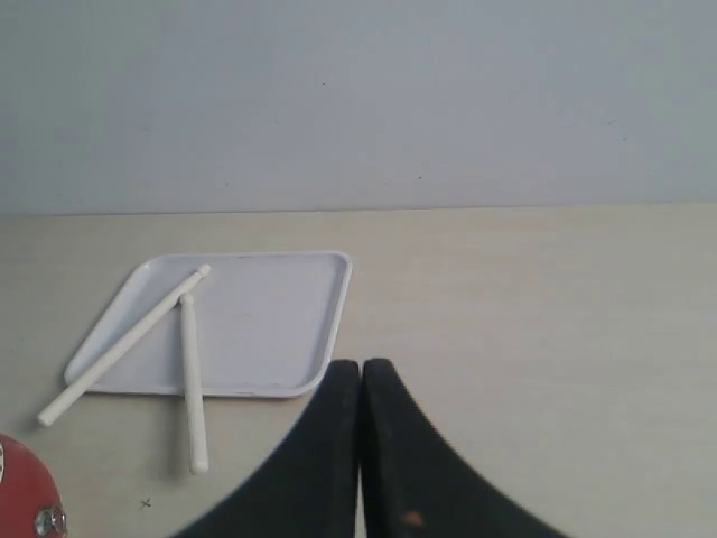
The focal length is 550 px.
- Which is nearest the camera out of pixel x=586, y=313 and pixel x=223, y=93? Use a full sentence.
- Looking at pixel x=586, y=313 and pixel x=223, y=93, the camera sits closer to pixel x=586, y=313.
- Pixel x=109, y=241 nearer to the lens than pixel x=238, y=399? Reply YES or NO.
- NO.
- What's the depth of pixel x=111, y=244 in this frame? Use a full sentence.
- The camera sees pixel x=111, y=244 at a depth of 28.7 inches.
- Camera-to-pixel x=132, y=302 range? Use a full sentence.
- The estimated depth of pixel x=132, y=302 from the camera is 24.8 inches.
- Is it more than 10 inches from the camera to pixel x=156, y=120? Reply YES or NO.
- YES.
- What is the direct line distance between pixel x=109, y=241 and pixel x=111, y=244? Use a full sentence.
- The distance of pixel x=109, y=241 from pixel x=111, y=244 is about 0.5 inches.
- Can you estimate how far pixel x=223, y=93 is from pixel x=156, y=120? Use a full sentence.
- The 3D distance between pixel x=156, y=120 and pixel x=223, y=93 comes to 4.1 inches.
